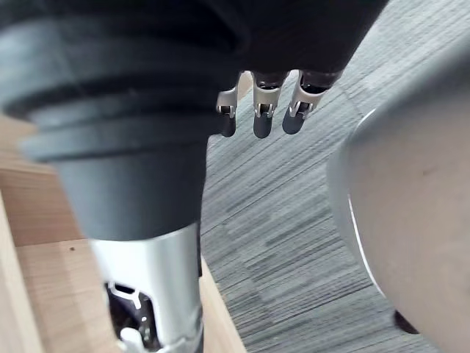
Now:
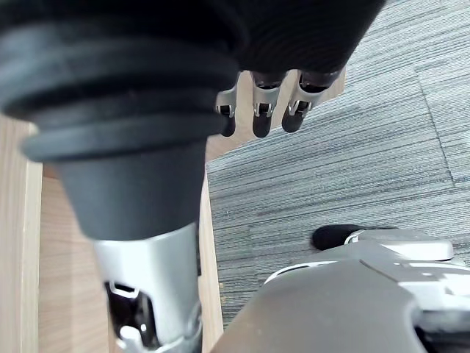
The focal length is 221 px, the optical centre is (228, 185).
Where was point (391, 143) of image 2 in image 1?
hidden
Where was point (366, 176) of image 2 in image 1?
[298, 146]
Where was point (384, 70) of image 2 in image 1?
hidden
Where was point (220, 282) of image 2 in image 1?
[216, 282]
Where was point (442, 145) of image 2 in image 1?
[347, 97]
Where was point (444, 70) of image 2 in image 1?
hidden
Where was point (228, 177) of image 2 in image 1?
hidden
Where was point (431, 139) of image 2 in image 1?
[337, 95]
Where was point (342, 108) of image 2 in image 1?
hidden
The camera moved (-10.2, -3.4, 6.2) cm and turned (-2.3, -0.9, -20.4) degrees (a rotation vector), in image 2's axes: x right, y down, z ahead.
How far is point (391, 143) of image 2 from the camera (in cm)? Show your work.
Match in image 1: hidden, so can't triangulate
Depth ≈ 52.0 cm
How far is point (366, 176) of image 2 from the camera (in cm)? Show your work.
Match in image 1: (298, 146)
Lens distortion: small
Without the rotation = (298, 146) rotated by (2.3, 0.9, 20.4) degrees = (313, 165)
Parallax in x = 313 - 366 = -53 px
Pixels from centre = 313 - 228 = 85 px
Depth = (focal length · move right - pixels from centre · move ahead) / parallax = (221 · (-10.2) - 85 · 6.2) / (-53) = (-2254.2 - 527) / (-53) = -2781.2 / (-53) = 52.5 cm
